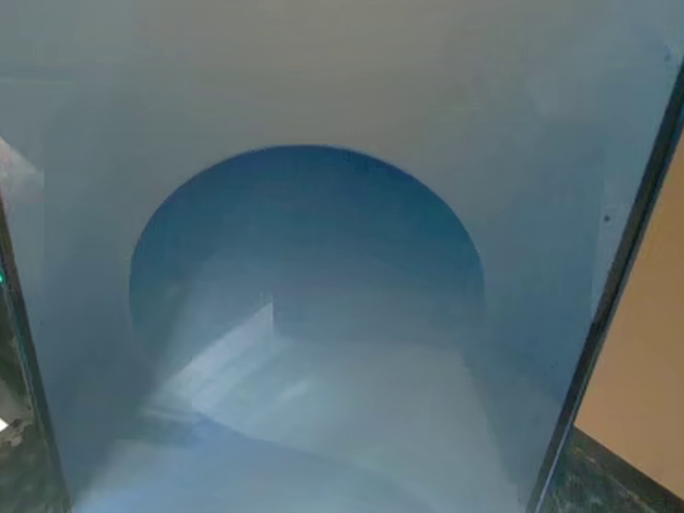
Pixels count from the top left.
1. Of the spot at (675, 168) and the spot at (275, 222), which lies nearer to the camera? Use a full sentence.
Of the spot at (675, 168) and the spot at (275, 222), the one in front from the camera's view is the spot at (275, 222).
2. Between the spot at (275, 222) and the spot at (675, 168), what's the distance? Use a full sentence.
The distance of the spot at (275, 222) from the spot at (675, 168) is about 33 inches.
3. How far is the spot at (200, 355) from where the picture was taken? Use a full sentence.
Measured from the camera, the spot at (200, 355) is 3 inches away.
